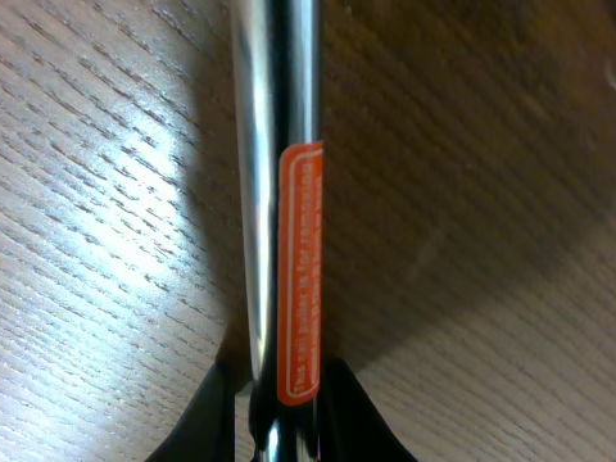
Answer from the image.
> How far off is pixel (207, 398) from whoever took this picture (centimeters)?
7.3 centimetres
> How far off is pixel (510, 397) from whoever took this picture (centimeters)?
10.4 centimetres
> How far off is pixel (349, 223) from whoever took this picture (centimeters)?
7.9 centimetres
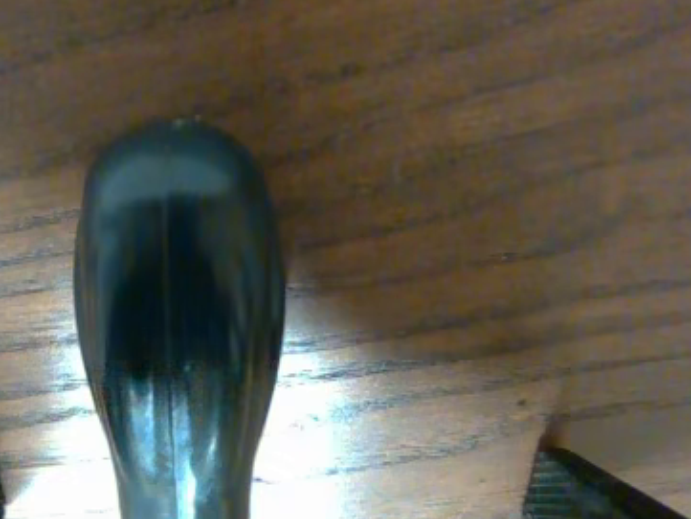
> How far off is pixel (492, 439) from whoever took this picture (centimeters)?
9.6 centimetres
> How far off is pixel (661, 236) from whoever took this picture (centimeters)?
8.5 centimetres
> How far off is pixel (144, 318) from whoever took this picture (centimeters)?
6.5 centimetres
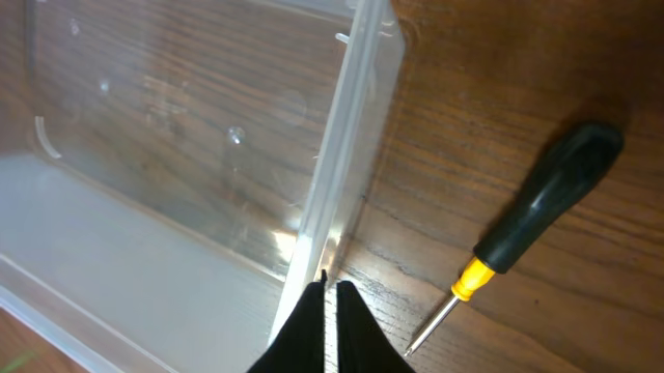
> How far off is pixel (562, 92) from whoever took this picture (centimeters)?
14.6 centimetres
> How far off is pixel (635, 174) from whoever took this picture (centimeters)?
14.2 centimetres
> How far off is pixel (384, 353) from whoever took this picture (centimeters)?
6.0 centimetres
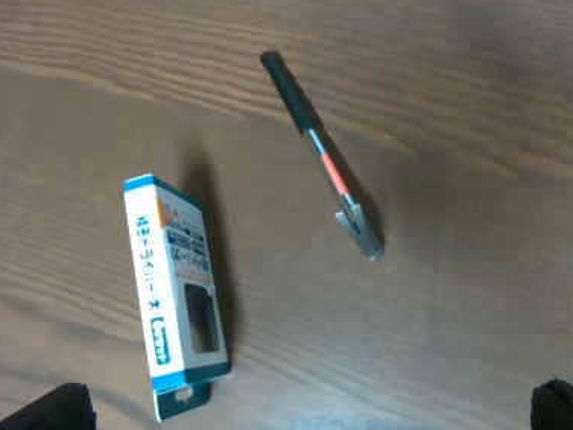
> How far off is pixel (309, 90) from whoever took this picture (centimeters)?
39.5 centimetres
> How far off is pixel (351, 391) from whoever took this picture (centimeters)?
33.6 centimetres
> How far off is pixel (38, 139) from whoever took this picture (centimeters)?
44.4 centimetres
